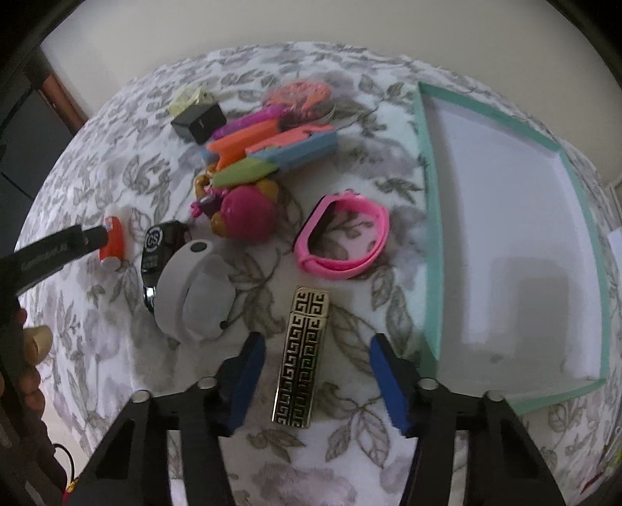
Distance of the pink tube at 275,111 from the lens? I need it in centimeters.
15.9 cm.
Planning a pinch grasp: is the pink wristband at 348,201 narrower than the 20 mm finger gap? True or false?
False.
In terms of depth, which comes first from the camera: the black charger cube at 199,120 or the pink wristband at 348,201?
The pink wristband.
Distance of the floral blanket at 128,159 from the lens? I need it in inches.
8.3 in.
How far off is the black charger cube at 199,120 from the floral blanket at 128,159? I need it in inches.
5.2 in.
